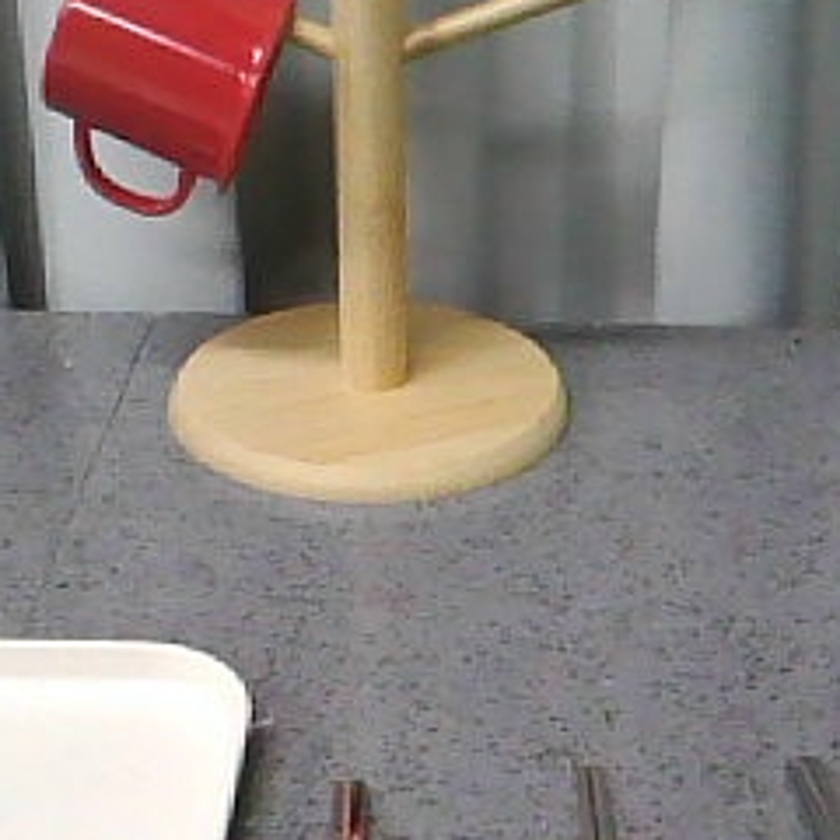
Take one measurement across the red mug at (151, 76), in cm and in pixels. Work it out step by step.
True span: about 7.1 cm
Edge pixels: (52, 39), (258, 117)
Span in the image = sqrt((258 - 52)^2 + (117 - 39)^2) = 220 px
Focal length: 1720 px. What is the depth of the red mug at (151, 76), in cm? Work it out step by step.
Depth = focal length * true span / span in the image = 1720 * 7.1 / 220 = 55.5 cm
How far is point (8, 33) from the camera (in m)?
0.693
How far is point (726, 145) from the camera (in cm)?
70.4
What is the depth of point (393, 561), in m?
0.565
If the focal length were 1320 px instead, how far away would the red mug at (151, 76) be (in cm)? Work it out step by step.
Depth = focal length * true span / span in the image = 1320 * 7.1 / 220 = 42.6 cm
